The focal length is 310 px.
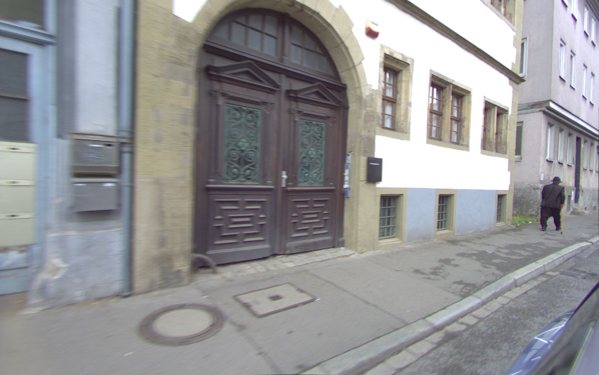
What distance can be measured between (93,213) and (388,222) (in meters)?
5.14

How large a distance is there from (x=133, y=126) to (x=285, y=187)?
91.1 inches

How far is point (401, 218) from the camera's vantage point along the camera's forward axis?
20.8 feet

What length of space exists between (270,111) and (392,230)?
355 centimetres

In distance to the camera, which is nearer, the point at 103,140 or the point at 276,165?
the point at 103,140

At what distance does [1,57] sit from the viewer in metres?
2.91

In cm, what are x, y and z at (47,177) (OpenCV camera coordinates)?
(-251, -6, 314)

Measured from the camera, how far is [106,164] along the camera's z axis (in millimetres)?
3112

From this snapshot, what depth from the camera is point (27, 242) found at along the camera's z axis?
9.96ft

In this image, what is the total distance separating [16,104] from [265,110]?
109 inches

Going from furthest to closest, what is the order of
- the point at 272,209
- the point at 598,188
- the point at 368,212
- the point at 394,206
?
the point at 598,188, the point at 394,206, the point at 368,212, the point at 272,209

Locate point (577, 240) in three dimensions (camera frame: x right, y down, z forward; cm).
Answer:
(718, 139, 789)

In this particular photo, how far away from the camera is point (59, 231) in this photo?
116 inches

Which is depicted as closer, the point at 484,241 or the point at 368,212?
the point at 368,212

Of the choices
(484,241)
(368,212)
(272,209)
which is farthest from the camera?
(484,241)

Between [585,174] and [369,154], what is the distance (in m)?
17.0

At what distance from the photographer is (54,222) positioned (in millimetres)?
3022

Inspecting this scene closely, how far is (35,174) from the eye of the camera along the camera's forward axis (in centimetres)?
307

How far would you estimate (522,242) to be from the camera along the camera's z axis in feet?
24.0

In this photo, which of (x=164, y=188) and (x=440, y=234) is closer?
(x=164, y=188)

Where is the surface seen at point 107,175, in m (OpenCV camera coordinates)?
(-1.96, -0.09, 3.22)

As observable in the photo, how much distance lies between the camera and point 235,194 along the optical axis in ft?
14.2

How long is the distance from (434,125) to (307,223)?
4529 millimetres
